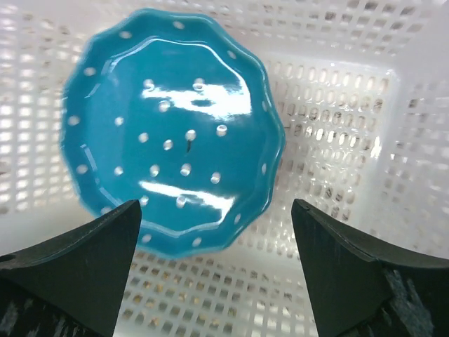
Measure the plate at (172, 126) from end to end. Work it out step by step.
True size ~ 19.3 cm
Edges: (82, 55), (263, 211)
Size in pixels = sqrt((263 - 82)**2 + (211 - 55)**2) = 239 px
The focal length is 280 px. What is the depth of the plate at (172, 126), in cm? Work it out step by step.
Distance from the camera = focal length * true size / size in pixels = 280 * 19.3 / 239 = 22.6 cm
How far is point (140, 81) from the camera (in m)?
0.227
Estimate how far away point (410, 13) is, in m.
0.162
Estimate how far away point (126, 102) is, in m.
0.235
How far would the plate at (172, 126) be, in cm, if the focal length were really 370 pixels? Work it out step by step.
Distance from the camera = focal length * true size / size in pixels = 370 * 19.3 / 239 = 29.9 cm
